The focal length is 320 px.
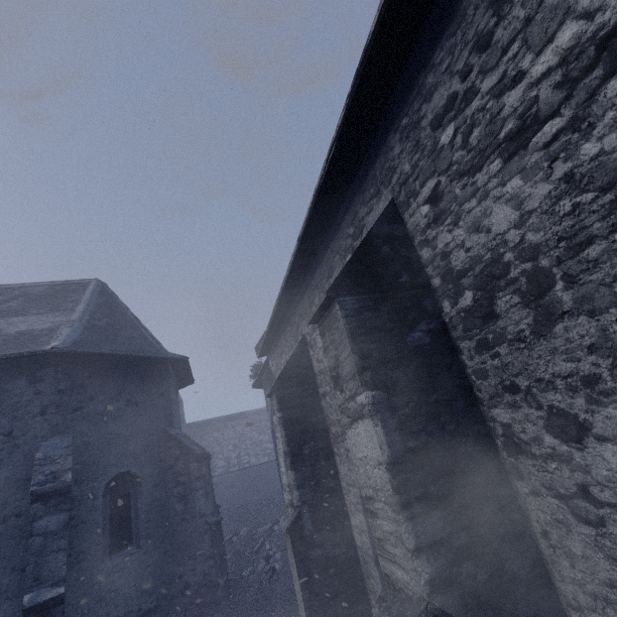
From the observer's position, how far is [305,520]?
19.3ft

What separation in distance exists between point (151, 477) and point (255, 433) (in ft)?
95.6

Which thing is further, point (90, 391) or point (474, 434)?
point (90, 391)

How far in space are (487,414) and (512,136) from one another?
225cm

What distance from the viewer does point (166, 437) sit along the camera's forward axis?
9.93 meters

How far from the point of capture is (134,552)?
27.0 feet

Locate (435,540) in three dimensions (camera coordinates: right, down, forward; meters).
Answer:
(0.93, 1.69, 2.31)

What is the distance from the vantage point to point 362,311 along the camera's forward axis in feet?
9.70

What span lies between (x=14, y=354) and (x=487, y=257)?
1020cm

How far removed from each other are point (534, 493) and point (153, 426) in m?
10.2

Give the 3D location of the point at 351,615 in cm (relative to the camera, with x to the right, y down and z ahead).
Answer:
(75, 528, 545)

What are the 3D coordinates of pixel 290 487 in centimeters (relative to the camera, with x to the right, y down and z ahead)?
(-34, 341, 605)

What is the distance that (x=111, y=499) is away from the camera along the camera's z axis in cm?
839

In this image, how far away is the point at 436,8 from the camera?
9.32ft

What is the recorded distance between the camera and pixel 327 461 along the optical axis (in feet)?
21.0

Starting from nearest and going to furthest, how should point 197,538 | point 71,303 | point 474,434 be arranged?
point 474,434, point 197,538, point 71,303

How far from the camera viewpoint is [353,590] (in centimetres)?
561

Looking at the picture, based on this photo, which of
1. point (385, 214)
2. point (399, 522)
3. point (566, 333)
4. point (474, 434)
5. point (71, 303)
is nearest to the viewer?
point (566, 333)

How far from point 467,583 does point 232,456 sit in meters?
35.3

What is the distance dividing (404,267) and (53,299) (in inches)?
511

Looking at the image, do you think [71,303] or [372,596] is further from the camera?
[71,303]

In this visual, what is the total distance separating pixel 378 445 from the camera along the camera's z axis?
249 cm

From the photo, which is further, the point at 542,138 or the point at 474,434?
the point at 474,434
